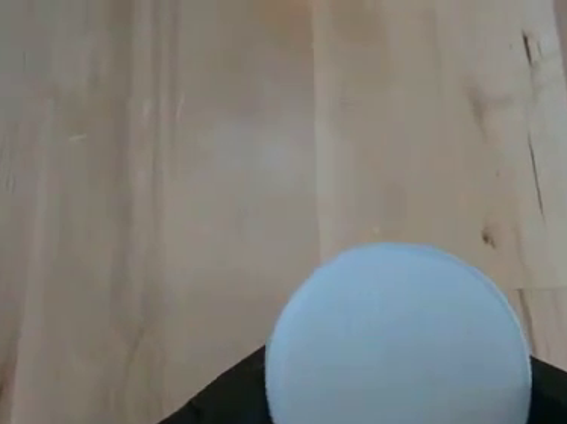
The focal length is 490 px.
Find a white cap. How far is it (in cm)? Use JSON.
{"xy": [400, 353], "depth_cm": 8.1}
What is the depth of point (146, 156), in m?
0.161
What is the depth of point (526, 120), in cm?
16.8
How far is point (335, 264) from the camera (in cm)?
8.6
